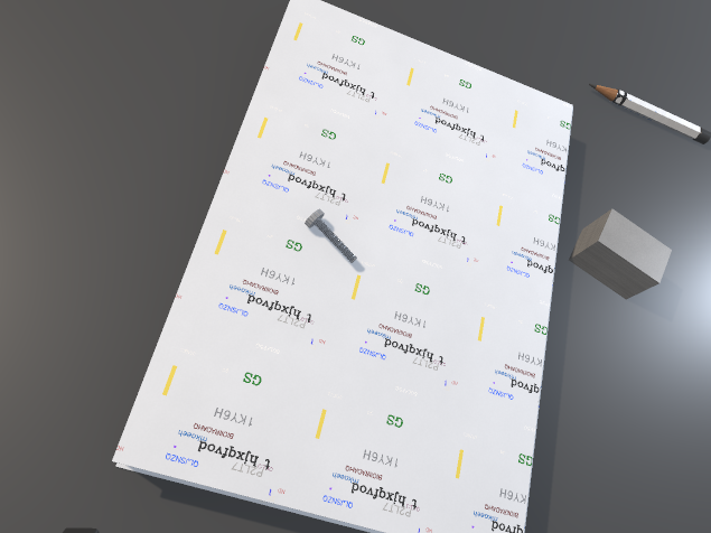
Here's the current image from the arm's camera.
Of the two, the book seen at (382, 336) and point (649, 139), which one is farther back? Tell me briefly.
Point (649, 139), I'd say.

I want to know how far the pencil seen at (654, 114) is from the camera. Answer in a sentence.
I'd say 408 millimeters.

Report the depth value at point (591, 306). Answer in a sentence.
I'd estimate 351 millimeters.

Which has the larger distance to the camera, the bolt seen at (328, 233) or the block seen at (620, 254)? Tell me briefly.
Probably the block.

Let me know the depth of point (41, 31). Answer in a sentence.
That's 321 millimeters.

